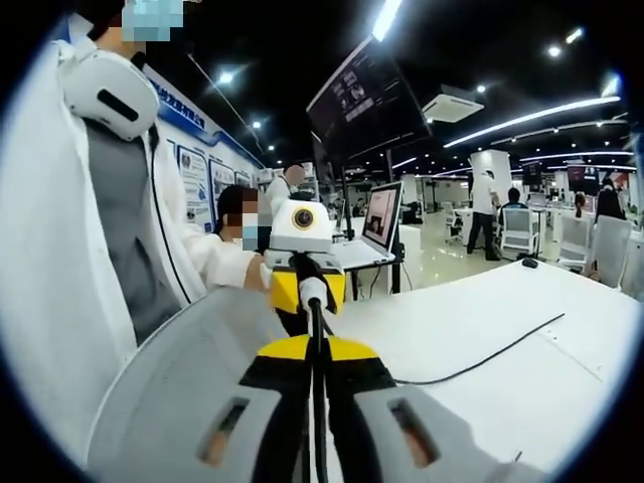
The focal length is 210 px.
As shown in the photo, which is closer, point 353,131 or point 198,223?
point 353,131

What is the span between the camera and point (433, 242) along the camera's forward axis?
437.9cm

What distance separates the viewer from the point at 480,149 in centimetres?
439.8

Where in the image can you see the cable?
[318,327]

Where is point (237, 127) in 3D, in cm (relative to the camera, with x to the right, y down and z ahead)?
(-145.2, -201.8, 312.2)

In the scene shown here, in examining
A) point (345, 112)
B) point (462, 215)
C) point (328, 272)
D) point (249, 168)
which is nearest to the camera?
point (328, 272)

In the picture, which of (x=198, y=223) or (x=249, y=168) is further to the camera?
(x=249, y=168)

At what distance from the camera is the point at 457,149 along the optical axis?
14.904 feet

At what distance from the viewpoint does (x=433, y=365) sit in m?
0.340

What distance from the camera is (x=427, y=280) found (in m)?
2.523

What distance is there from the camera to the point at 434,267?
9.598 feet

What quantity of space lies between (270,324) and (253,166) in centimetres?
480.1

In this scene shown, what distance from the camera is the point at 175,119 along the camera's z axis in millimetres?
1561

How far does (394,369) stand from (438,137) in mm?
5547

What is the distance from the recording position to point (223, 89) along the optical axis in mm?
2095

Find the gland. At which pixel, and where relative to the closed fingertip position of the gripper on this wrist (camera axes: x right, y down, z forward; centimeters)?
[312, 292], offset (-1.0, -2.6, 2.4)

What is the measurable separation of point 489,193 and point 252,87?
395.0 cm

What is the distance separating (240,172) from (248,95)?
62.50 inches

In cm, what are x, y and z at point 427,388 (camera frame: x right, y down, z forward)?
(19.6, 27.1, 28.5)
